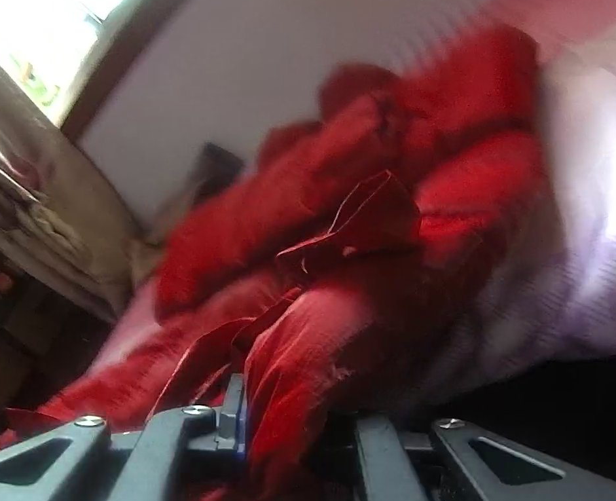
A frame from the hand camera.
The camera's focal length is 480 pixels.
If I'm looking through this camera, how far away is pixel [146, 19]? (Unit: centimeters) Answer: about 82.8 centimeters
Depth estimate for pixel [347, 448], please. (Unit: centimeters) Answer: about 8.7 centimeters
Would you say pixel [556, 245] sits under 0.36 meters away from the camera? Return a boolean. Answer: true
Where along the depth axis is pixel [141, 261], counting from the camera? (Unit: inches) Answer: about 41.1 inches
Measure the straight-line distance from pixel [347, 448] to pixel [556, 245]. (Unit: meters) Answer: about 0.167 meters
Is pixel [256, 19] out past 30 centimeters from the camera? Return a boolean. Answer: true
